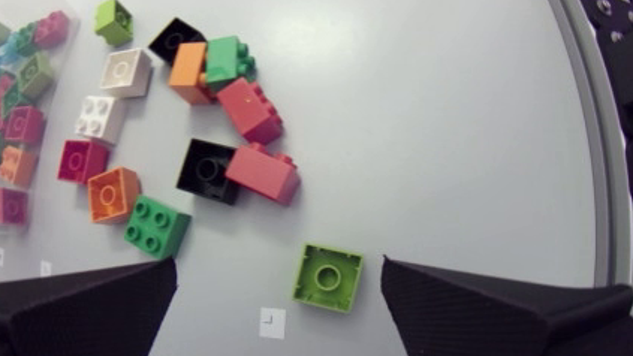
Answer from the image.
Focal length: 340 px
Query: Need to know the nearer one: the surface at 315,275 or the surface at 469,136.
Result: The surface at 315,275
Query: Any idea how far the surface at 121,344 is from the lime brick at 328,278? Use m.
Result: 0.125 metres
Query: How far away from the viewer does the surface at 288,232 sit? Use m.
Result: 0.196 metres
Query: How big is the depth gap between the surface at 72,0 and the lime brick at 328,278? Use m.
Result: 0.092 metres
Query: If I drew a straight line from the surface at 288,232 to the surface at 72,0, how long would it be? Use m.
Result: 0.351 metres
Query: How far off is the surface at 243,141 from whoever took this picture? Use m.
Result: 0.210 metres
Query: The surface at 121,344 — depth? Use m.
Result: 0.063 metres
